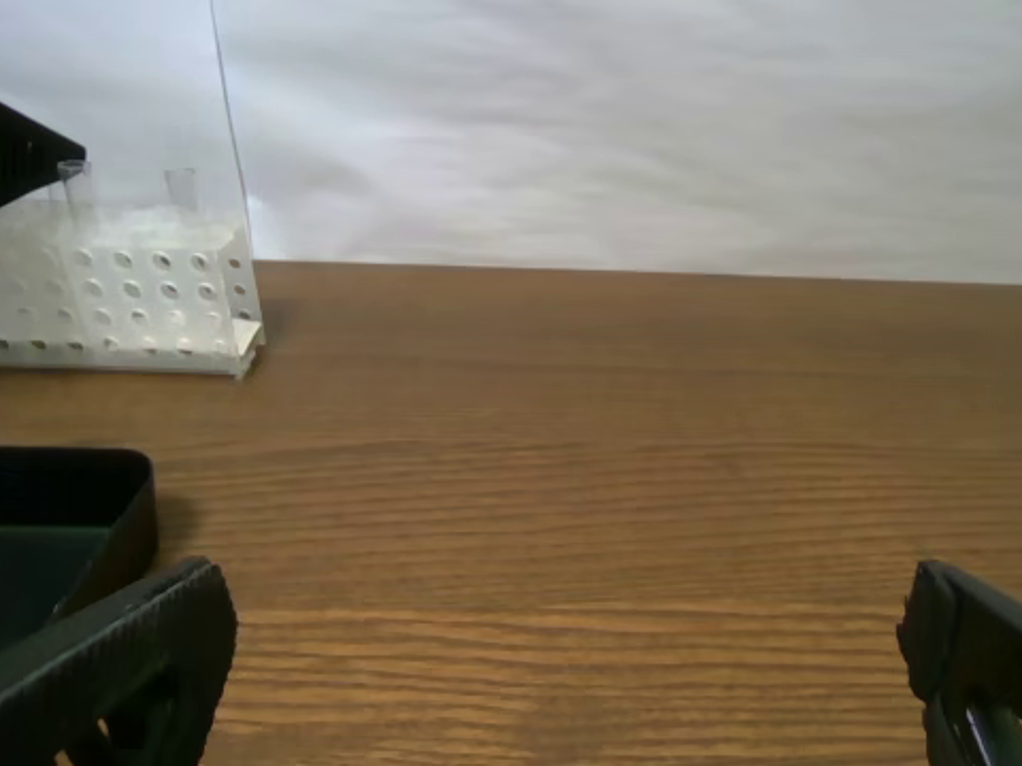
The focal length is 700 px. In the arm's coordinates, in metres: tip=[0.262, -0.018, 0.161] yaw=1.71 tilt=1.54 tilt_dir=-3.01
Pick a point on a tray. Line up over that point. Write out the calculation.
Tray: at (5, 530)
Going straight down, the gripper lands: below the image
Offset right in the image ≈ -0.259 m
Offset up in the image ≈ 0.177 m
Image right, in the arm's axes = (cos(yaw), sin(yaw)) = (cos(1.71), sin(1.71)) = (-0.139, 0.990)
Image up, in the arm's axes = (-sin(yaw), cos(yaw)) = (-0.990, -0.139)
Move = offset right × image right + offset up × image up = -0.259 × (-0.139, 0.990) + 0.177 × (-0.990, -0.139) = (-0.139, -0.281) m
Target = tip + move = (0.262, -0.018) + (-0.139, -0.281) = (0.123, -0.299) m
Length of the move = √((-0.139)² + (-0.281)²) = 0.313 m
Lined up before moving (within 0.02 m)? 0.313 ≥ 0.02, so no
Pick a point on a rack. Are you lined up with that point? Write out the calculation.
Rack: at (90, 298)
Going straight down, the gripper lands: below the image
Offset right in the image ≈ -0.290 m
Offset up in the image ≈ 0.321 m
Image right, in the arm's axes = (cos(yaw), sin(yaw)) = (cos(1.71), sin(1.71)) = (-0.139, 0.990)
Image up, in the arm's axes = (-sin(yaw), cos(yaw)) = (-0.990, -0.139)
Move = offset right × image right + offset up × image up = -0.290 × (-0.139, 0.990) + 0.321 × (-0.990, -0.139) = (-0.277, -0.332) m
Target = tip + move = (0.262, -0.018) + (-0.277, -0.332) = (-0.015, -0.350) m
Length of the move = √((-0.277)² + (-0.332)²) = 0.432 m
Lined up (within 0.02 m)? 0.432 ≥ 0.02, so no
